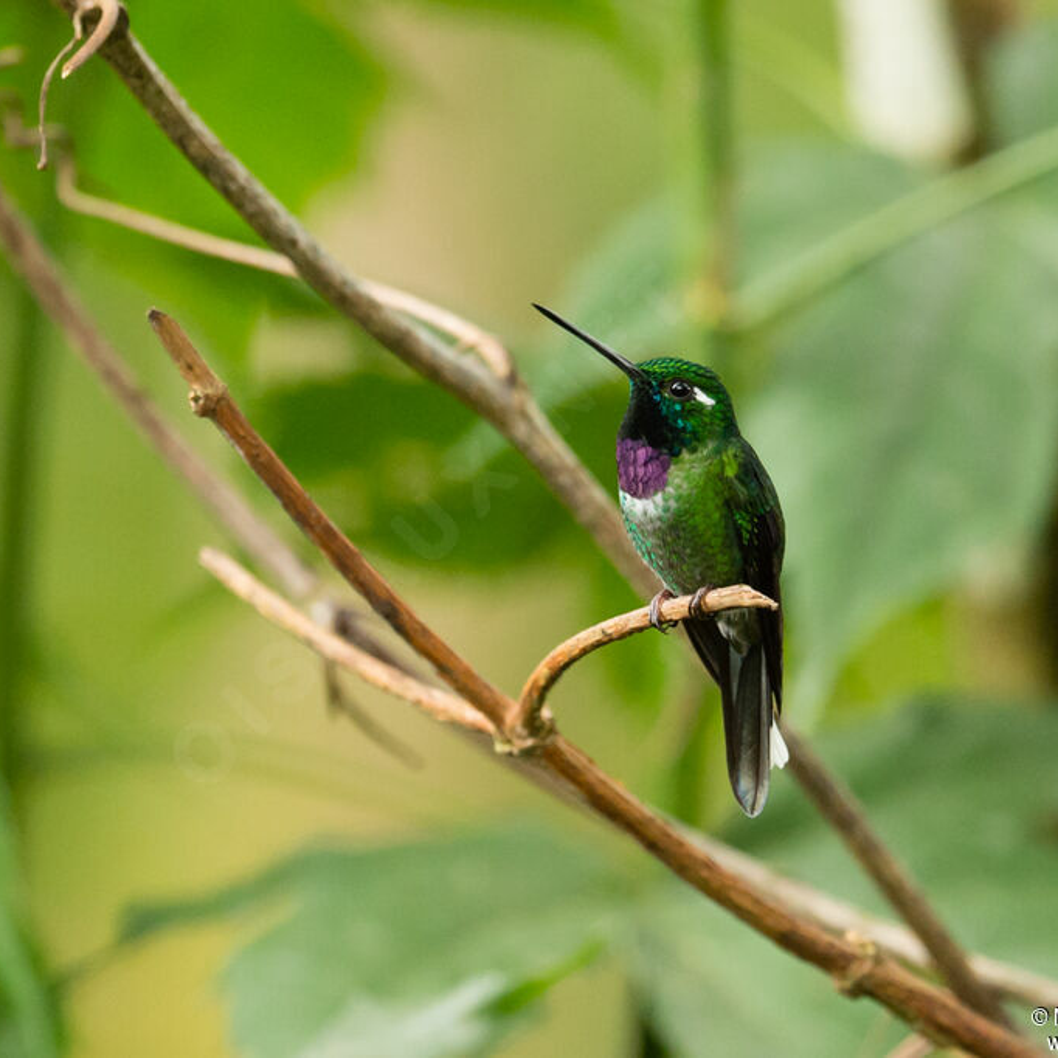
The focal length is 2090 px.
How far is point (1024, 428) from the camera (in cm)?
59.2
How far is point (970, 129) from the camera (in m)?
0.789
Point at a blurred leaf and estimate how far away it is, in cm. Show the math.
Location: (911, 435)
Opposite edges: (798, 706), (993, 235)
Apparent span = √((993 - 798)² + (706 - 235)²) = 510 px
True span ≈ 14.1 cm
Depth = focal length · true span / apparent span = 2090 · 14.1 / 510 = 57.8 cm
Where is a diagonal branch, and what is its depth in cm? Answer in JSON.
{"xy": [743, 861], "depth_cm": 47.6}
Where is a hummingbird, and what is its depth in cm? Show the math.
Location: (705, 539)
Opposite edges: (656, 357), (762, 805)
Apparent span = √((762 - 656)² + (805 - 357)²) = 460 px
True span ≈ 7.2 cm
Depth = focal length · true span / apparent span = 2090 · 7.2 / 460 = 32.7 cm
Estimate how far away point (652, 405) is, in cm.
32.4
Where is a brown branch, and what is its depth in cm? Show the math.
Location: (447, 374)
Opposite edges: (67, 0), (948, 962)
Apparent span = √((948 - 67)² + (962 - 0)²) = 1304 px
True span ≈ 24.0 cm
Depth = focal length · true span / apparent span = 2090 · 24.0 / 1304 = 38.5 cm
